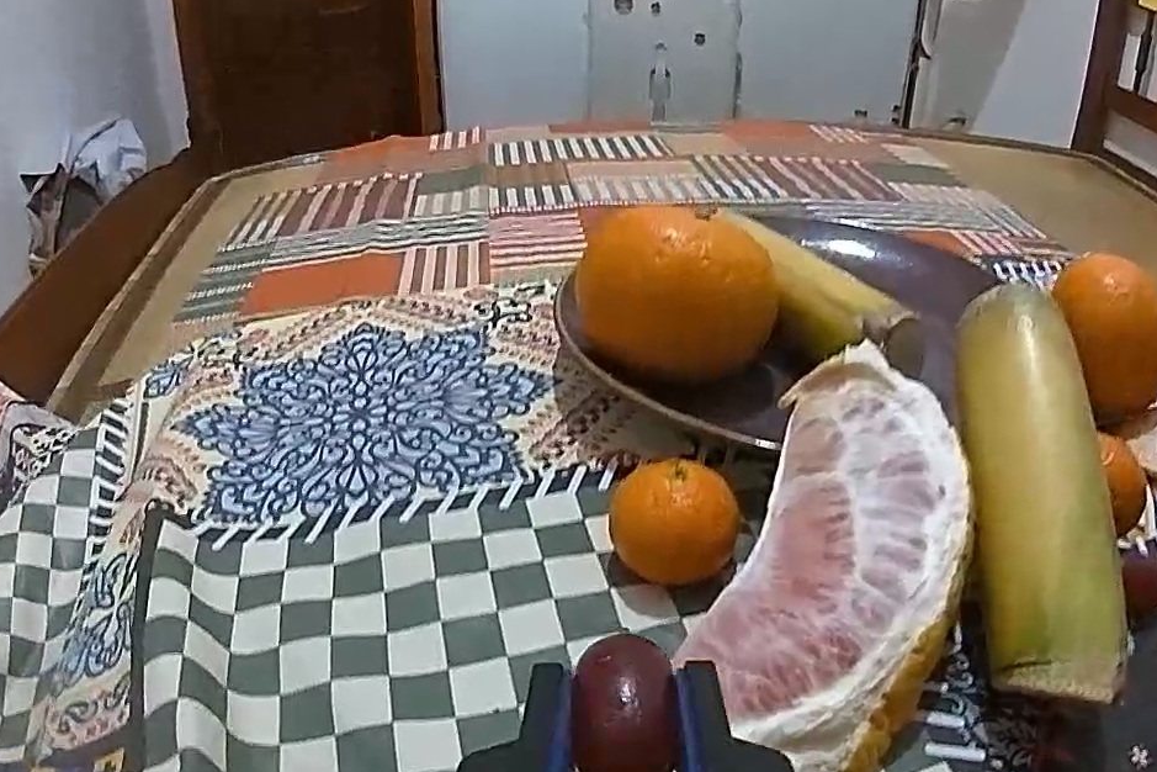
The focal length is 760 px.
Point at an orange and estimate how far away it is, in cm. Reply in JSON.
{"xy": [672, 286], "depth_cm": 21.5}
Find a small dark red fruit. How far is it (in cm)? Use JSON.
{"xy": [624, 681], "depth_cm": 11.0}
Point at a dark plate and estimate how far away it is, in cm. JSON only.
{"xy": [747, 403], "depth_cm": 24.2}
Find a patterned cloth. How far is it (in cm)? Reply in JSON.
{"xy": [227, 620], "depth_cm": 18.2}
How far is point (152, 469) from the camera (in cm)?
21.7
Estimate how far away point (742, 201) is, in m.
0.932
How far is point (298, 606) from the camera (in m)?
0.189
